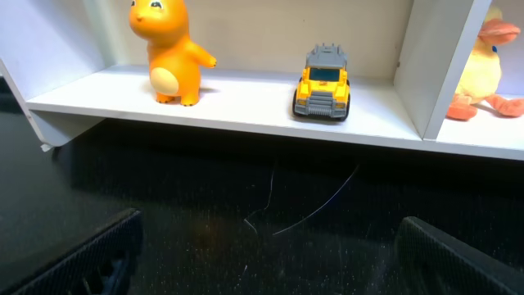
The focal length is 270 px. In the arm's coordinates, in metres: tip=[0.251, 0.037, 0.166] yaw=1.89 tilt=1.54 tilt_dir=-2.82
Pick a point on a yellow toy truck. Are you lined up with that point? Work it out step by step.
Yellow toy truck: pixel (322, 97)
Going straight down, the gripper lands: below the picture
Offset right in the picture ~ 0.057 m
Offset up in the picture ~ 0.208 m
Picture right, in the arm's axes = (cos(yaw), sin(yaw)) = (cos(1.89), sin(1.89)) = (-0.314, 0.949)
Picture up, in the arm's axes = (-sin(yaw), cos(yaw)) = (-0.949, -0.314)
Move = offset right * picture right + offset up * picture up = 0.057 * (-0.314, 0.949) + 0.208 * (-0.949, -0.314) = (-0.215, -0.011) m
Goal = tip + move = (0.251, 0.037) + (-0.215, -0.011) = (0.036, 0.026) m
Distance to move = sqrt((-0.215)**2 + (-0.011)**2) = 0.215 m
Lined up (within 0.02 m)? 0.215 >= 0.02, so no
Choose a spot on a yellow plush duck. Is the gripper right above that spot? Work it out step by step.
Yellow plush duck: pixel (481, 77)
Going straight down, the gripper lands: below the picture
Offset right in the picture ~ 0.239 m
Offset up in the picture ~ 0.248 m
Picture right, in the arm's axes = (cos(yaw), sin(yaw)) = (cos(1.89), sin(1.89)) = (-0.314, 0.949)
Picture up, in the arm's axes = (-sin(yaw), cos(yaw)) = (-0.949, -0.314)
Move = offset right * picture right + offset up * picture up = 0.239 * (-0.314, 0.949) + 0.248 * (-0.949, -0.314) = (-0.310, 0.149) m
Goal = tip + move = (0.251, 0.037) + (-0.310, 0.149) = (-0.059, 0.186) m
Distance to move = sqrt((-0.310)**2 + 0.149**2) = 0.344 m
Lined up (within 0.02 m)? 0.344 >= 0.02, so no
